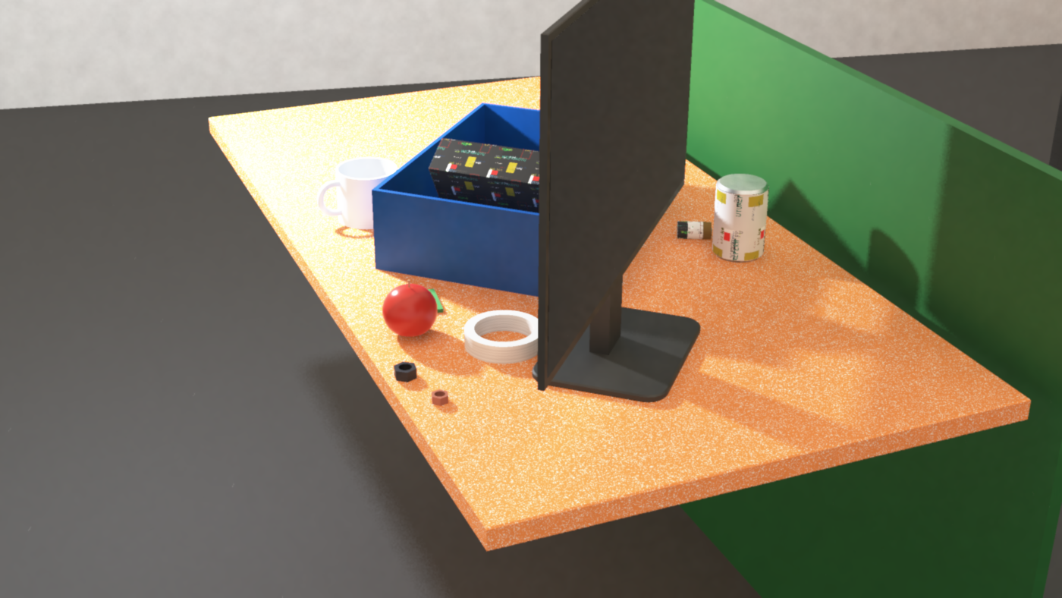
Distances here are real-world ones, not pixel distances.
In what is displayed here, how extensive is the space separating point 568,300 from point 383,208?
52.8 centimetres

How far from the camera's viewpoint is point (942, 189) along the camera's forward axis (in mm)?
1930

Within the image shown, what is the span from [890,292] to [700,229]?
286 millimetres

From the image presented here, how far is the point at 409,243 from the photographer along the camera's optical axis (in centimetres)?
203.6

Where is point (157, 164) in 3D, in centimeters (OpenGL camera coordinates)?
(-113.5, 40.9, -447.1)

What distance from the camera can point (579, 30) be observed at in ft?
4.80

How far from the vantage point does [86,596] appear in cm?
258.7

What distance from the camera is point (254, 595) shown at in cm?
259.3

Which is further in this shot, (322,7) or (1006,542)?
(322,7)

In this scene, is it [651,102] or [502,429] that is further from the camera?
[651,102]

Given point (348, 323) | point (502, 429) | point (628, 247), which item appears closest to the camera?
point (502, 429)

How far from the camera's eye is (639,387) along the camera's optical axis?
5.767 feet

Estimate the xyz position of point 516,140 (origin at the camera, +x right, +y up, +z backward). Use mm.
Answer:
(-22, 254, -2356)

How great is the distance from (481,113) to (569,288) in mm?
831

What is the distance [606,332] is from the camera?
5.961ft

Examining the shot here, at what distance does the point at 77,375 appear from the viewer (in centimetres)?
329.8

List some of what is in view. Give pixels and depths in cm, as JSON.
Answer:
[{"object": "nut", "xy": [405, 372], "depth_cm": 178.0}]

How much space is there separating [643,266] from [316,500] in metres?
1.06
